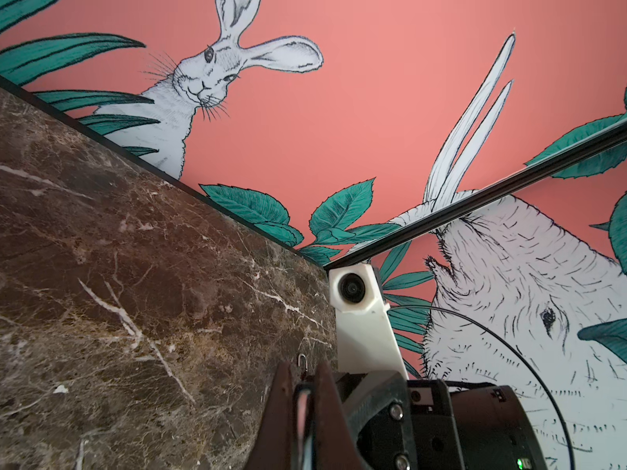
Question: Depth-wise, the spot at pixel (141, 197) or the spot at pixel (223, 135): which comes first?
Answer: the spot at pixel (141, 197)

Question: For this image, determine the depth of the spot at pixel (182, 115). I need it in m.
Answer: 0.361 m

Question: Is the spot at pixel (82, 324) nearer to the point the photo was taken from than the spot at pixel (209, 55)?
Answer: yes

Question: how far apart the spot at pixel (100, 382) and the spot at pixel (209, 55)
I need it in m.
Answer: 0.339 m

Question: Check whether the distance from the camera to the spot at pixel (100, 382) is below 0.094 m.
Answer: no

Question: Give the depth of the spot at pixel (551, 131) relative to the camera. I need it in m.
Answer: 0.630 m

